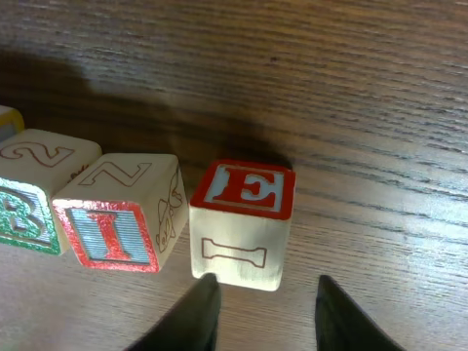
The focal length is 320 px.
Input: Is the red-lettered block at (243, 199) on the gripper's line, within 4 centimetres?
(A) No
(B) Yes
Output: B
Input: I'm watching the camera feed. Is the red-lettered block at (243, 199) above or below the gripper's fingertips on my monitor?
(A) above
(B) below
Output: A
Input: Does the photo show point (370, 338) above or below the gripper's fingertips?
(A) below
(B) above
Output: A
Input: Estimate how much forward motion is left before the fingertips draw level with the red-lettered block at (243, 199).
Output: 1.1 centimetres
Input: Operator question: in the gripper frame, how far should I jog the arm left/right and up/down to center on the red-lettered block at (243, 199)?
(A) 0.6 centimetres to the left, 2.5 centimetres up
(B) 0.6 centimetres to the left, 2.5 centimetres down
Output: A
